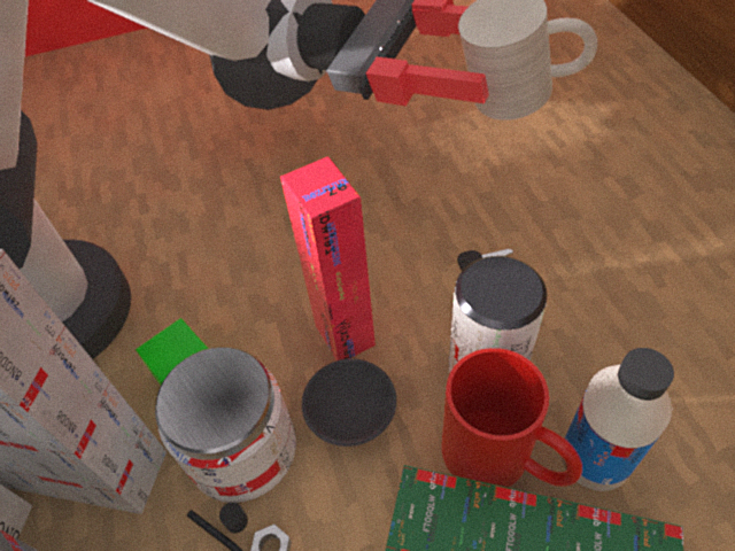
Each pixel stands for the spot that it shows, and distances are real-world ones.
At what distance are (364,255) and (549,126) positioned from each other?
37.9 centimetres

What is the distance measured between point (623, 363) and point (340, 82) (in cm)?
34.0

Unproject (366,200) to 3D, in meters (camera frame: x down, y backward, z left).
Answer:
(-0.081, -0.689, 0.001)

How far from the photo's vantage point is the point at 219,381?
455 millimetres

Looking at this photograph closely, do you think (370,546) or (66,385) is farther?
(370,546)

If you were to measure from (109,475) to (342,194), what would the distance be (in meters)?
0.25

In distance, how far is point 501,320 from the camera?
443 mm

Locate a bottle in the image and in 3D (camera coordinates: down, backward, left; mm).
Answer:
(621,418), at (91, -406, -162)

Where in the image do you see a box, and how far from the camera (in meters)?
(332, 255), 0.454 meters

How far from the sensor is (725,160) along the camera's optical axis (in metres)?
0.69

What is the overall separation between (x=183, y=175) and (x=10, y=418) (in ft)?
1.36

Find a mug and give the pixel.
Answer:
(517, 53)

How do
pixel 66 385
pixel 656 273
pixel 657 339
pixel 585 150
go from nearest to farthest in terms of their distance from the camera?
pixel 66 385
pixel 657 339
pixel 656 273
pixel 585 150

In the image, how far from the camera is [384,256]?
64.1 cm

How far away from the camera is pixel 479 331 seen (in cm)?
45.4

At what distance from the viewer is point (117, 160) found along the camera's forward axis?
0.75 m

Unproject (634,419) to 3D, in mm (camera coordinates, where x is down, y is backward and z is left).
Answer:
(91, -403, -169)

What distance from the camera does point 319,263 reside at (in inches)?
17.83

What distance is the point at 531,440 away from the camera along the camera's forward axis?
1.416 feet

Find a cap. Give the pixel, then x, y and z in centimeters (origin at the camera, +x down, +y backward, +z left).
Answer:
(233, 518), at (18.0, -47.3, 9.9)

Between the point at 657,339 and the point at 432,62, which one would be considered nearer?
the point at 657,339
